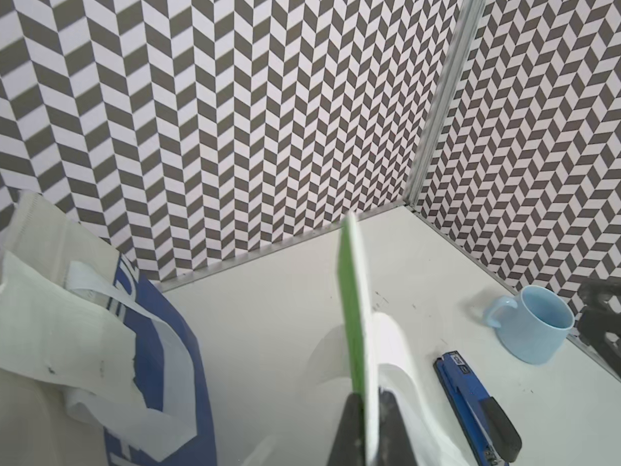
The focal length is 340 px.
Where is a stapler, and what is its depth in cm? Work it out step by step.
Location: (475, 413)
Edge pixels: (460, 423), (499, 405)
Size in pixels = sqrt((499 - 460)^2 + (423 - 405)^2) = 43 px
Physical size ≈ 5.8 cm
Depth = focal length * physical size / size in pixels = 340 * 5.8 / 43 = 45.9 cm
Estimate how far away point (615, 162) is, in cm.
57.1
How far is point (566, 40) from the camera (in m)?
0.58
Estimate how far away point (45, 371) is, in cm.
19.5
